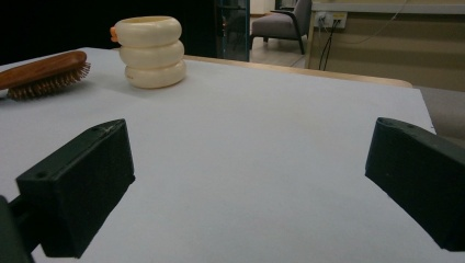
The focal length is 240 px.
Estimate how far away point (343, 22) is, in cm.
133.7
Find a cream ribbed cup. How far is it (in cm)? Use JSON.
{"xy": [149, 50], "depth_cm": 35.6}
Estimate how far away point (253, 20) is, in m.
3.407
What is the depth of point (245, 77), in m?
0.427
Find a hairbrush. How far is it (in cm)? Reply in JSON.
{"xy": [43, 70], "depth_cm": 35.0}
